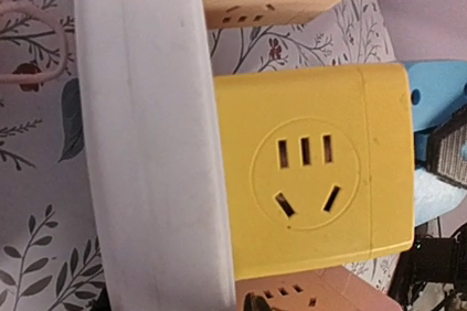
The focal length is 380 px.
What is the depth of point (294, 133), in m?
0.11
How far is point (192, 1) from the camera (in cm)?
8.1
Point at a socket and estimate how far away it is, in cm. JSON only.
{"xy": [318, 139], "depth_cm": 10.7}
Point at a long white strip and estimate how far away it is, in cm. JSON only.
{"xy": [151, 125], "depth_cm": 7.9}
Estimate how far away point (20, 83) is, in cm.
12.9
